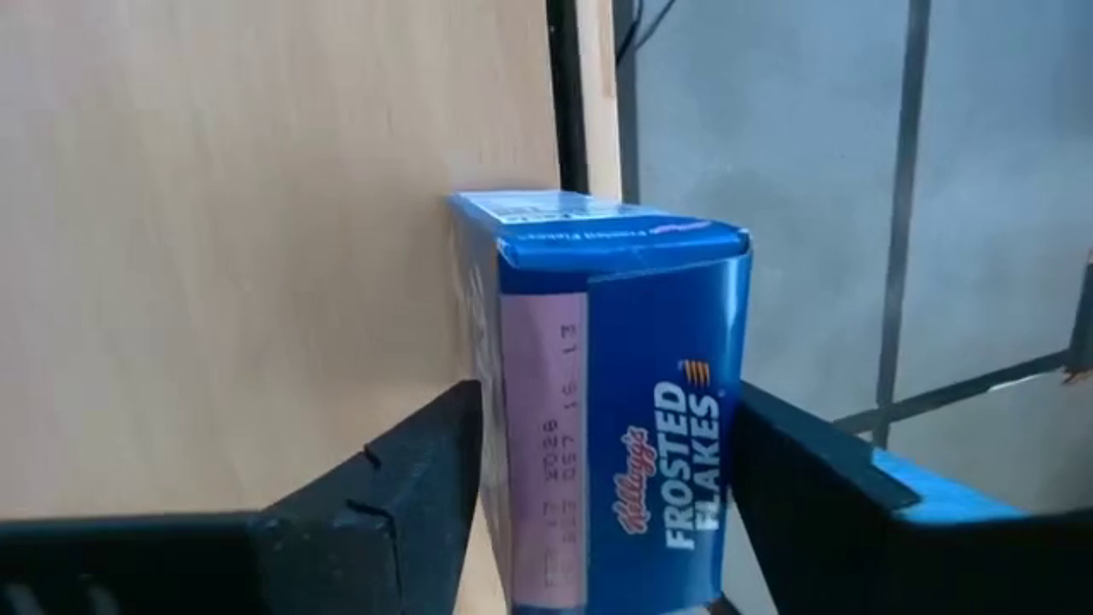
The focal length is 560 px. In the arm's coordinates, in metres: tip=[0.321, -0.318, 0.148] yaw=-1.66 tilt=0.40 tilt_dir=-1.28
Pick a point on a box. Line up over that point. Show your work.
Box: at (605, 281)
Where the gripper would land: (608, 402)
Error right in the image ≈ -0.010 m
Error up in the image ≈ 0.027 m
Image right, in the arm's axes = (cos(yaw), sin(yaw)) = (cos(-1.66), sin(-1.66)) = (-0.089, -0.996)
Image up, in the arm's axes = (-sin(yaw), cos(yaw)) = (0.996, -0.089)
Move = error right × image right + error up × image up = -0.010 × (-0.089, -0.996) + 0.027 × (0.996, -0.089) = (0.028, 0.008) m
Target = tip + move = (0.321, -0.318) + (0.028, 0.008) = (0.349, -0.310) m
Distance to move = √(0.028² + 0.008²) = 0.029 m
Already lined up (within 0.02 m)? 0.029 ≥ 0.02, so no
